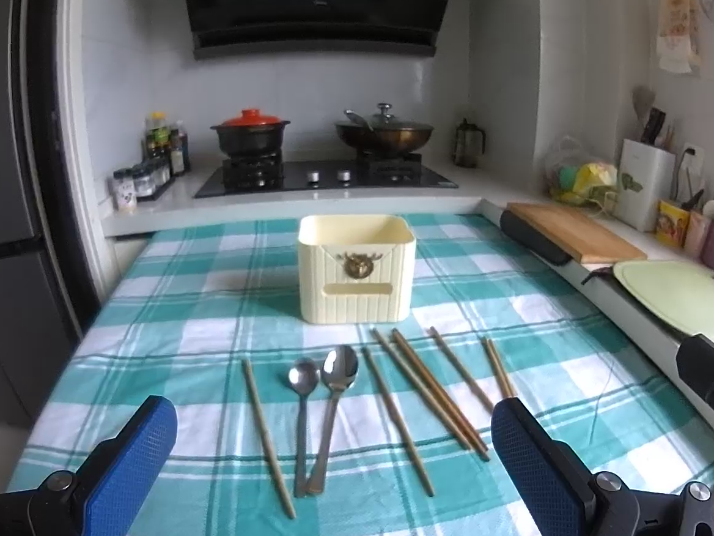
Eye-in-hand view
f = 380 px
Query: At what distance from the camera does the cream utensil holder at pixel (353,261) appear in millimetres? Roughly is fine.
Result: 500 millimeters
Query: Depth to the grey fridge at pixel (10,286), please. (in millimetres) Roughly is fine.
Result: 828 millimeters
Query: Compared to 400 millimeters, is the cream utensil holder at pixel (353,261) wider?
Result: No
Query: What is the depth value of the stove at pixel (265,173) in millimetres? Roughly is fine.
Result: 1105 millimeters
